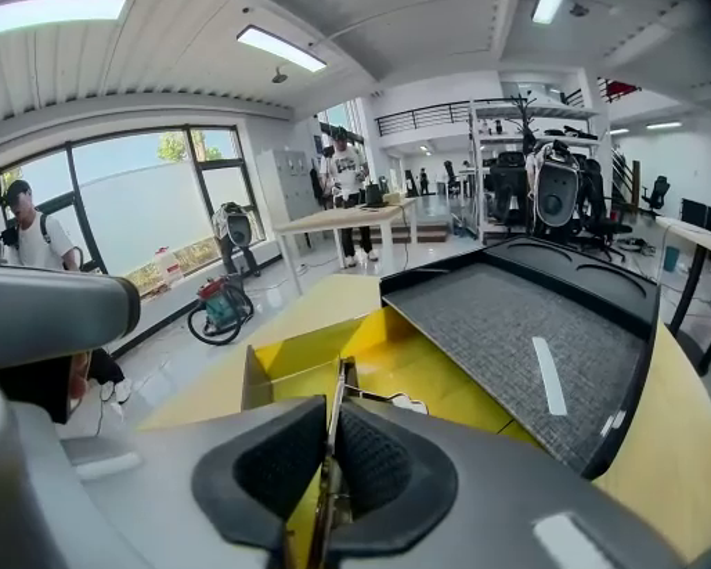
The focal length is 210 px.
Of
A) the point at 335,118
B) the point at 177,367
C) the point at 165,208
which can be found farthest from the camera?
the point at 335,118

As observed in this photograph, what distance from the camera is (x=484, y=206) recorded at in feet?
26.638

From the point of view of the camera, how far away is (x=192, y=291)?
7.509 m

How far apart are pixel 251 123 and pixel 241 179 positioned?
309.1cm

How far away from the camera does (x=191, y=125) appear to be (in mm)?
7136

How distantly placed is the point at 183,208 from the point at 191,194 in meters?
0.832

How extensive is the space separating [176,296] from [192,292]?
74.5cm

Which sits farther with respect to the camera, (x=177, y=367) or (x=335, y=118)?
(x=335, y=118)

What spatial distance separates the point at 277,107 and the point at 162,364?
13953 mm

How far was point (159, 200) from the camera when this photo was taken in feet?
21.742

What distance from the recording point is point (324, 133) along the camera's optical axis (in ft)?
45.388

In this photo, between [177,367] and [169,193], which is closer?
[177,367]

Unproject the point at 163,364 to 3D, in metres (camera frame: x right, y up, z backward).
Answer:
(-5.366, -2.229, -4.288)

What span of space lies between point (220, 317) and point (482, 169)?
1097.3 centimetres

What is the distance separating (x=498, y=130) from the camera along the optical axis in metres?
6.977

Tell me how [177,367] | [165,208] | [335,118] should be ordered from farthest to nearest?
[335,118], [165,208], [177,367]

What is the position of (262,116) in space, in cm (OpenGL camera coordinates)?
(-490.4, 951.9, -947.9)

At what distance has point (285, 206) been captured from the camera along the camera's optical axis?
10.183 meters

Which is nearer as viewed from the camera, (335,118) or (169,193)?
(169,193)

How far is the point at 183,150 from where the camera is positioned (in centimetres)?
713.7

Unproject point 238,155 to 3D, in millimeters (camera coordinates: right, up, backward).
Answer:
(-6236, 7281, -9709)

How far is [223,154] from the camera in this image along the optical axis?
9006 mm

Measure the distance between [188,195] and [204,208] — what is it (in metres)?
0.961
